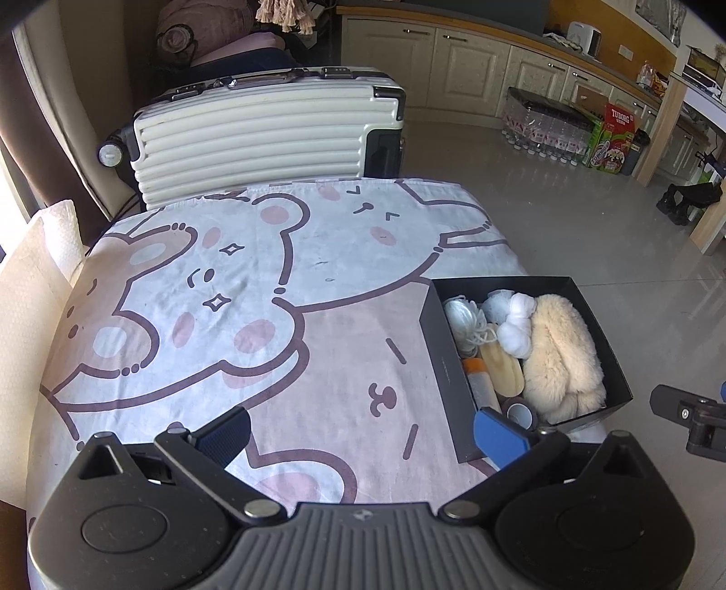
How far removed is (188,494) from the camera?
6.0 cm

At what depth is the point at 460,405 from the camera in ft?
0.956

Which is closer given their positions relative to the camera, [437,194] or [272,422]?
[272,422]

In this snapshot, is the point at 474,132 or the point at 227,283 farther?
the point at 474,132

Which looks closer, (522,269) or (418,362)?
(418,362)

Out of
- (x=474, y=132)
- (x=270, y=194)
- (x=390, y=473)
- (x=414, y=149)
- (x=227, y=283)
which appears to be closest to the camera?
(x=390, y=473)

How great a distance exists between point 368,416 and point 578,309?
0.285 m

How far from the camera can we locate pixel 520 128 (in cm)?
110.1

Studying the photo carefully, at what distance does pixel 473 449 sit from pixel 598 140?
5.274ft

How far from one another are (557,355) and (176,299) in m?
0.458

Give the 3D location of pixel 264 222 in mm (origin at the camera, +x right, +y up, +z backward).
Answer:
(-151, 170, -493)

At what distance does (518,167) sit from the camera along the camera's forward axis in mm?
1079

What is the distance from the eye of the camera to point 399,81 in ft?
3.569

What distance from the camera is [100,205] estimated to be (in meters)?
0.460

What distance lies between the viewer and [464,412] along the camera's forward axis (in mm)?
284

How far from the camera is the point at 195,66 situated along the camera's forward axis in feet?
1.627

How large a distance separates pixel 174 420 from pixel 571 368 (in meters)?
0.414

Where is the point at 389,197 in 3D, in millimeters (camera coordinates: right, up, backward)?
(48, 228, -542)

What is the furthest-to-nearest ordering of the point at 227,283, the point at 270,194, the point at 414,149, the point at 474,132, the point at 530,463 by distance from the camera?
the point at 474,132 → the point at 414,149 → the point at 270,194 → the point at 227,283 → the point at 530,463

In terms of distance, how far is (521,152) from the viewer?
46.39 inches

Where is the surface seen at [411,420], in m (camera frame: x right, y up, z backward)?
(0.049, -0.087, -0.325)

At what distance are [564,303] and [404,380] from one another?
0.663 feet

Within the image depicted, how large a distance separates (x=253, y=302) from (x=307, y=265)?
0.292ft
